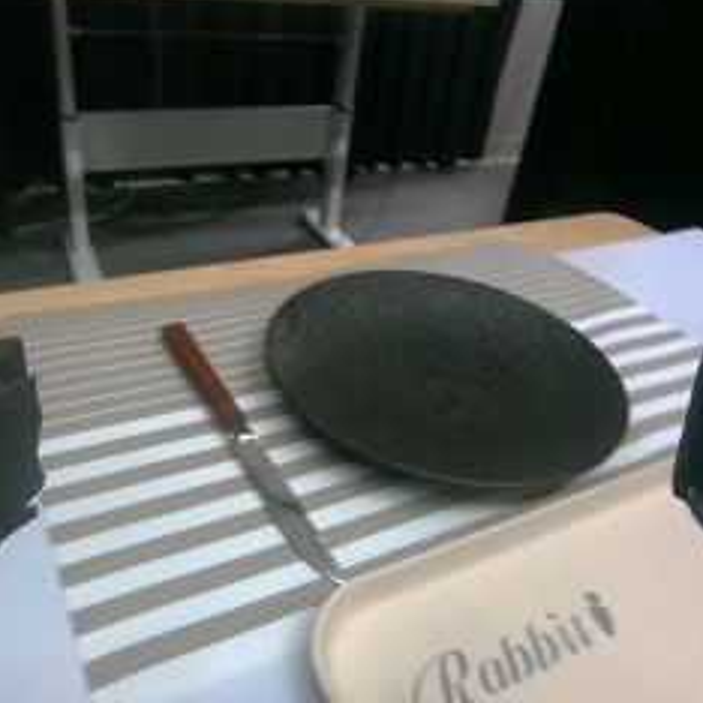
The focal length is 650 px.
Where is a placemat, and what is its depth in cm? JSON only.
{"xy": [193, 596], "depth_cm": 26.0}
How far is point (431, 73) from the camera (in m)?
2.50
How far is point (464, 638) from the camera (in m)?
0.25
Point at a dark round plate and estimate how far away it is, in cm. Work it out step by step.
Position in the image: (446, 380)
Edge pixels: (267, 334), (623, 423)
Size in pixels = sqrt((623 - 267)^2 + (423 - 334)^2) = 367 px
Physical size ≈ 20.1 cm
Distance = focal length * physical size / size in pixels = 650 * 20.1 / 367 = 35.6 cm
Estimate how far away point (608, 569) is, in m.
0.29
